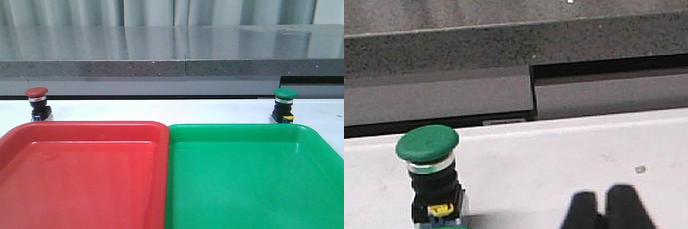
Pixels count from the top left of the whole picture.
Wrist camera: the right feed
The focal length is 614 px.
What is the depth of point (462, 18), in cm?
54.2
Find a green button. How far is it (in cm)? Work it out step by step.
Pixel: (429, 175)
Opposite edges: (426, 127), (435, 225)
Apparent size = sqrt((435 - 426)^2 + (225 - 127)^2) = 98 px
Real size: about 6.3 cm
Depth = focal length * real size / apparent size = 614 * 6.3 / 98 = 39.5 cm
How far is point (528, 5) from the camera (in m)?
0.561
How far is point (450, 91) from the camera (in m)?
0.550
